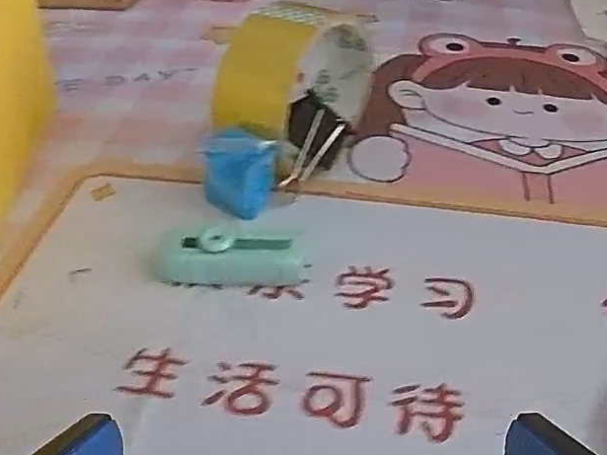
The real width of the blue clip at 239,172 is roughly thirty-seven millimetres.
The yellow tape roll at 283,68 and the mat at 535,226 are one hundred forty-eight millimetres apart.
